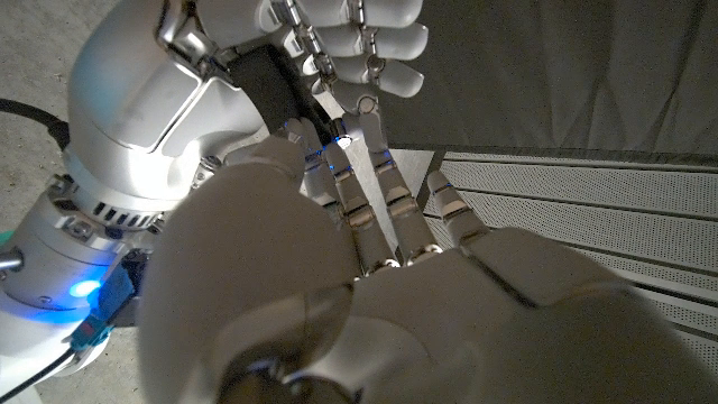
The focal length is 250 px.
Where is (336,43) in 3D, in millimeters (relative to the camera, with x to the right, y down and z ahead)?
(-9, -73, 121)

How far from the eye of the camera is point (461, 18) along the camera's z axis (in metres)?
0.47

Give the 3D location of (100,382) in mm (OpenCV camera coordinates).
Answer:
(-599, 377, 591)

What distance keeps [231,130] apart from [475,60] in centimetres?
55.6

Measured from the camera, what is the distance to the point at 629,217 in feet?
3.42

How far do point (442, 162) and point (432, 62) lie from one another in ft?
3.68

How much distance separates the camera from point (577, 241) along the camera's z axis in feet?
3.61

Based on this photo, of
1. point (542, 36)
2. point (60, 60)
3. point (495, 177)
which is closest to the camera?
point (542, 36)

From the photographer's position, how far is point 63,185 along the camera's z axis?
13.7 cm

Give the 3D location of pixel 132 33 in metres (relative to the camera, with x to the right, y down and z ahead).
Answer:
(-0.091, -0.066, 0.103)

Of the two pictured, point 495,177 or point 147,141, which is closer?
point 147,141

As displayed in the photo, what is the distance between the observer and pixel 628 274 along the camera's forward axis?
981 mm

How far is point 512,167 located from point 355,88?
1.52 meters

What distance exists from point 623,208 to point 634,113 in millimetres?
888

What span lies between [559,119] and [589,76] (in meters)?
0.11

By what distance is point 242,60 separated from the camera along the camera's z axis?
0.12 m

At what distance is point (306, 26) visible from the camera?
0.381 feet

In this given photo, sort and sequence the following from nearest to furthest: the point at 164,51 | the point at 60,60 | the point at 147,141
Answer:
the point at 164,51 → the point at 147,141 → the point at 60,60

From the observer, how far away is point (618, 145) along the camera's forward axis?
524 mm

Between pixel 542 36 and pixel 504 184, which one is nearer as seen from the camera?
pixel 542 36

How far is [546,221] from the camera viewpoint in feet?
3.90

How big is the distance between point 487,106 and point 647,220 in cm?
98.9

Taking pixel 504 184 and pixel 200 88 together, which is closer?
pixel 200 88
